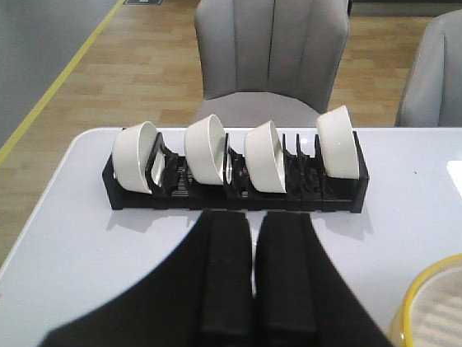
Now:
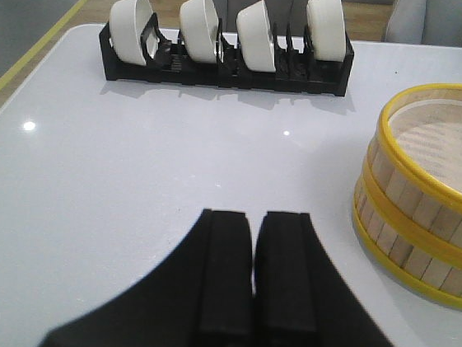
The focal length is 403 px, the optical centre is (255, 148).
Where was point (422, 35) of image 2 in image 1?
[440, 108]
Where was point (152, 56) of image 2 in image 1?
[158, 182]
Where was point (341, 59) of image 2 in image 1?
[355, 177]
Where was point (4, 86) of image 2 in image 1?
[21, 136]
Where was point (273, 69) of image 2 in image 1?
[283, 190]
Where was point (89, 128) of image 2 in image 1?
[94, 283]
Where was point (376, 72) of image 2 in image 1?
[394, 173]
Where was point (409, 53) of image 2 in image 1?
[428, 141]
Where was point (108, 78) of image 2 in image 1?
[113, 208]
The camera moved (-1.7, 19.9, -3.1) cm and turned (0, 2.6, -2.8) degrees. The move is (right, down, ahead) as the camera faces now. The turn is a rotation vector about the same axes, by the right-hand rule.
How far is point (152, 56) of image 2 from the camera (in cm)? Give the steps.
Same point in image 1: (158, 182)
Lens distortion: small
Corrected for the turn = (158, 182) rotated by (0, -2.6, 2.8) degrees = (137, 177)
Parallax in y = 177 - 56 = 121 px
Pixels from centre = 177 - 148 = 29 px
Depth = (focal length * move down - pixels from centre * move ahead) / parallax = (403 * 19.9 - 29 * (-3.1)) / 121 = (8019.7 - (-89.9)) / 121 = 8109.6 / 121 = 67.0 cm
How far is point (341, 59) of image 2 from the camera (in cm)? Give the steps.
Same point in image 1: (355, 177)
Lens distortion: small
Corrected for the turn = (355, 177) rotated by (0, -2.6, 2.8) degrees = (334, 181)
Parallax in y = 181 - 59 = 122 px
Pixels from centre = 181 - 148 = 33 px
Depth = (focal length * move down - pixels from centre * move ahead) / parallax = (403 * 19.9 - 33 * (-3.1)) / 122 = (8019.7 - (-102.3)) / 122 = 8122 / 122 = 66.6 cm
